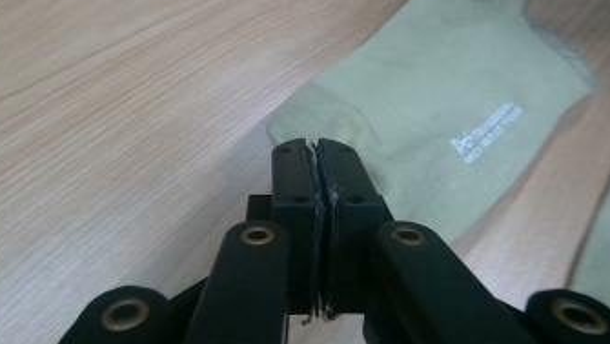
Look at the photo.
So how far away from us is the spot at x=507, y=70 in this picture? 180 millimeters.
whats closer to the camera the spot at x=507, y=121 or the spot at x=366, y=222 The spot at x=366, y=222.
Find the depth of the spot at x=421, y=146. 150 millimeters.
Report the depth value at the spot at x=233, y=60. 169 millimeters.
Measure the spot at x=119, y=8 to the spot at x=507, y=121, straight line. 178 millimeters.
